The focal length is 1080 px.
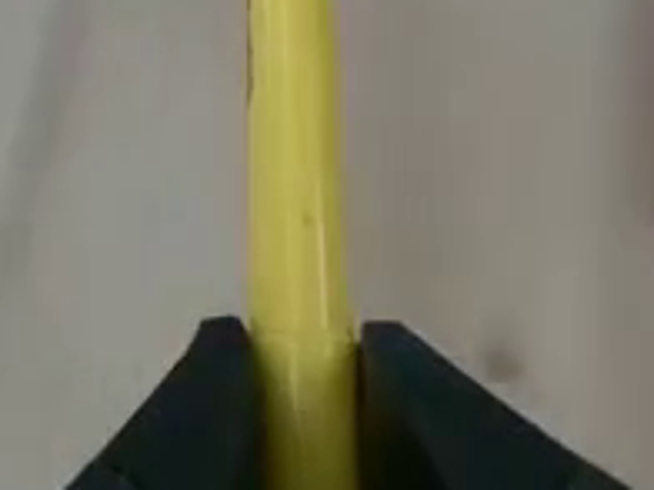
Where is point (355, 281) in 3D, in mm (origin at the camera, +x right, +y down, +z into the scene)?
(4, 5, 163)

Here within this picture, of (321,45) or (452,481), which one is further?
(321,45)

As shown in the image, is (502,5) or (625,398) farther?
(502,5)

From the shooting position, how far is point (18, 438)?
152 mm

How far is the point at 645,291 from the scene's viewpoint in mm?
162

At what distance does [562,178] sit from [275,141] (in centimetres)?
7.5

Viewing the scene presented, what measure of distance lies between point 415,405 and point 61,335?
0.08m

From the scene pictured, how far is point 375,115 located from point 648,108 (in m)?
0.04

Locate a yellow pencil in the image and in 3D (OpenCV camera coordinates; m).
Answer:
(285, 85), at (-0.004, -0.016, 0.107)

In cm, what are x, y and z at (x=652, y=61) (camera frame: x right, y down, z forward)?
(5.1, -2.9, 17.6)

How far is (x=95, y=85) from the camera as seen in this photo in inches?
6.87

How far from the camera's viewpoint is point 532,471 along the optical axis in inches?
3.02

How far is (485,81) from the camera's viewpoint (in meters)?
0.17

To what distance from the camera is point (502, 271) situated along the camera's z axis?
16.3 cm

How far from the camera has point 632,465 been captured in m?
0.15

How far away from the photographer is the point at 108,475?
2.88 inches

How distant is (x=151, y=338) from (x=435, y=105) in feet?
0.19

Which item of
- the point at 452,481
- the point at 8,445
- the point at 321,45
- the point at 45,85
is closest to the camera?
the point at 452,481
